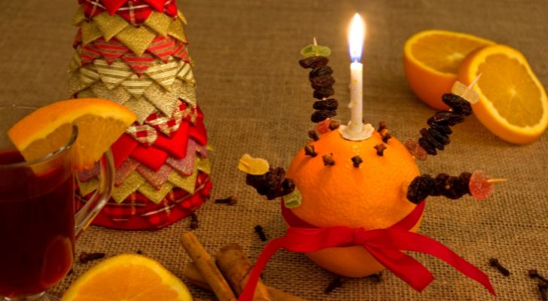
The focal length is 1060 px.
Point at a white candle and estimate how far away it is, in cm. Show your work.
Location: (357, 84)
Edges: (357, 13), (357, 140)
Apparent size = 140 − 13 = 127 px
True size ≈ 7.0 cm
Depth = focal length × true size / apparent size = 1060 × 7.0 / 127 = 58.4 cm
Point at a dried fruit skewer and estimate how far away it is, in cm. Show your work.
Location: (451, 186)
Edges: (407, 189), (505, 180)
Apparent size = √((505 − 407)² + (189 − 180)²) = 98 px
True size ≈ 5.3 cm
Depth = focal length × true size / apparent size = 1060 × 5.3 / 98 = 57.3 cm
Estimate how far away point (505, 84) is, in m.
0.779
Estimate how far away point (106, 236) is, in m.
0.683
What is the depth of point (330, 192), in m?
0.591
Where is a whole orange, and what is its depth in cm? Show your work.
Location: (353, 195)
Edges: (338, 273), (375, 132)
Apparent size = √((375 − 338)² + (273 − 132)²) = 146 px
True size ≈ 8.2 cm
Depth = focal length × true size / apparent size = 1060 × 8.2 / 146 = 59.5 cm
